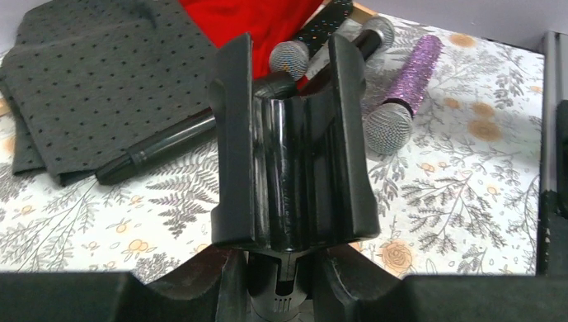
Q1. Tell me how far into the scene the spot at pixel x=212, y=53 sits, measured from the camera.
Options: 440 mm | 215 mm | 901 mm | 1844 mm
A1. 440 mm

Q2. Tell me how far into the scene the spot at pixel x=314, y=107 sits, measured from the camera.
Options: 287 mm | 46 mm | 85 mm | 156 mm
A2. 85 mm

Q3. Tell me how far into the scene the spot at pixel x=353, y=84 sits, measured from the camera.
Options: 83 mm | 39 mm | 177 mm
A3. 83 mm

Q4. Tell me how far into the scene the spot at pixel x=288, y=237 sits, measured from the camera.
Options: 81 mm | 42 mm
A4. 81 mm

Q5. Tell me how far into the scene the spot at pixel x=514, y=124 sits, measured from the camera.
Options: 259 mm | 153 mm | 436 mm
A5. 436 mm

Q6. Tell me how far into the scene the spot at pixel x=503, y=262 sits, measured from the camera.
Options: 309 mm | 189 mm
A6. 309 mm

